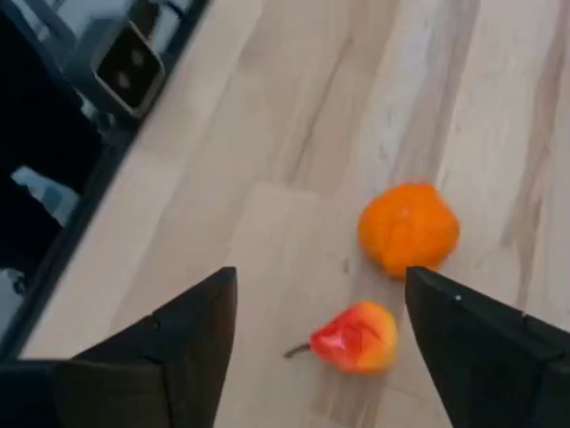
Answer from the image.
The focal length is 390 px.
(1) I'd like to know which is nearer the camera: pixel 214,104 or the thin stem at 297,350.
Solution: The thin stem at 297,350.
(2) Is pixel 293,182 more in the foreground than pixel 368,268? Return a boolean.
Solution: False
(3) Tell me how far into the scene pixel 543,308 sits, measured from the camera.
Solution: 16.0 cm from the camera.
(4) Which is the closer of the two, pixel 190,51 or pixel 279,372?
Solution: Going with pixel 279,372.
